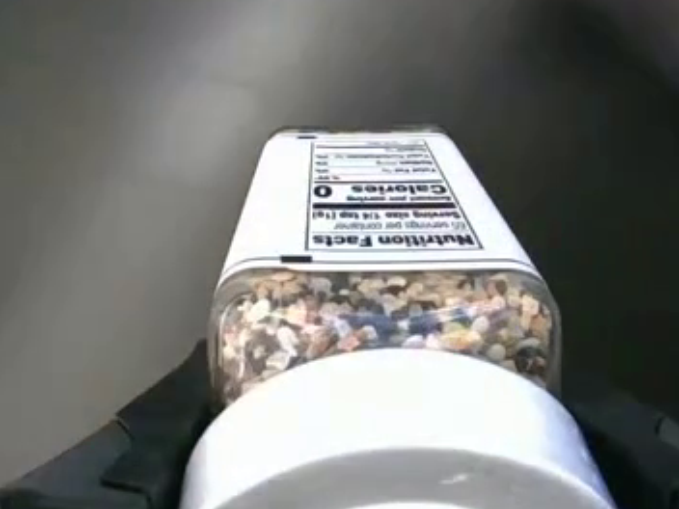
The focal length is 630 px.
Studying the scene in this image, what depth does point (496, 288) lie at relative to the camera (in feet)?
0.256

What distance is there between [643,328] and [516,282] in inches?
9.55

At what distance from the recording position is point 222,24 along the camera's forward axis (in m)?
0.262

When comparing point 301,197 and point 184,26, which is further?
point 184,26

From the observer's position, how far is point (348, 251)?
0.083 meters

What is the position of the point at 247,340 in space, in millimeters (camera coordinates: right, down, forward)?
(-11, 10, 74)

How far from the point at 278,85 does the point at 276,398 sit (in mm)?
222

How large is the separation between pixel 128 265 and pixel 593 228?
0.207 m

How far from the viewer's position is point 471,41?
0.880 ft

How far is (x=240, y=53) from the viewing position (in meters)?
0.264

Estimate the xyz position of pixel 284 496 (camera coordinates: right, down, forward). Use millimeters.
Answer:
(-5, 22, 55)

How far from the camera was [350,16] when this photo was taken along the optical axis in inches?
10.39

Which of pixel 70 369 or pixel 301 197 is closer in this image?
pixel 301 197

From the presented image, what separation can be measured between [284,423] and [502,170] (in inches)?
9.31

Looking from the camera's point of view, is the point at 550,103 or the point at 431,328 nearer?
the point at 431,328

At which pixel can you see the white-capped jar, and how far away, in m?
(384, 344), 0.073 m

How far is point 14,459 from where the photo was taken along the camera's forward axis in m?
0.287

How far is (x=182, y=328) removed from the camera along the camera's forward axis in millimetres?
281
